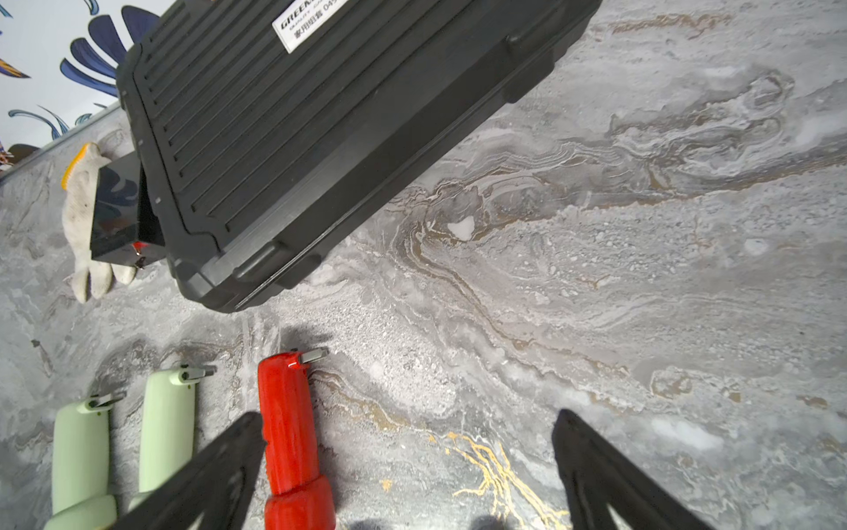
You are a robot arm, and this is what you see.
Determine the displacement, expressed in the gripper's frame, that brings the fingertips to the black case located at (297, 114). 0.083 meters left; 0.080 meters up; 0.169 meters forward
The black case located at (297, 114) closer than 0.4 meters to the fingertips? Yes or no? Yes
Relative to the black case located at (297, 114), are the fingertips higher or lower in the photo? Lower
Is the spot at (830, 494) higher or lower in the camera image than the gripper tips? Lower
